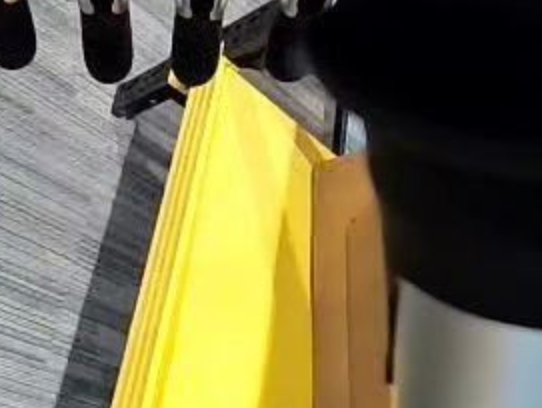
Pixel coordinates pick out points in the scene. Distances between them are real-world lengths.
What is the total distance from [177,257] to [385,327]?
0.706ft

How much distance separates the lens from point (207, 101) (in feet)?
2.054

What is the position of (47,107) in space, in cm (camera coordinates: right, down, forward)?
(-24.8, -10.8, 64.6)

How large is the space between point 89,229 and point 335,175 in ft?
0.937

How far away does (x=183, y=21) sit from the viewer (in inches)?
6.30

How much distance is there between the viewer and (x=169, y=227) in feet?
1.848

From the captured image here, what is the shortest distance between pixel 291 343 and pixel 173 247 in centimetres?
15.2

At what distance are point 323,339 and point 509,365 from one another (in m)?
0.580

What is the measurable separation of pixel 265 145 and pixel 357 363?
0.781ft

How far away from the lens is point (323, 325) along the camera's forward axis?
25.40 inches

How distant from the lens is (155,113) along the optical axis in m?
0.767

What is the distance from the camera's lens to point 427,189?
0.214 feet

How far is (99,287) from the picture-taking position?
644 millimetres

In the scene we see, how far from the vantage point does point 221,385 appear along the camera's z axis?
20.08 inches

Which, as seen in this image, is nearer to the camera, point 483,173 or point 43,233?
point 483,173

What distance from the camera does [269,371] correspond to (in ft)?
1.823

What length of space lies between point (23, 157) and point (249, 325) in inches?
11.64

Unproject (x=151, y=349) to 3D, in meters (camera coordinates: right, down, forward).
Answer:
(-0.100, 0.121, 0.494)

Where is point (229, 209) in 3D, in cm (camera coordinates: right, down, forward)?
(-4.1, 0.5, 57.7)

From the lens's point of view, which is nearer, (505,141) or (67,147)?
(505,141)
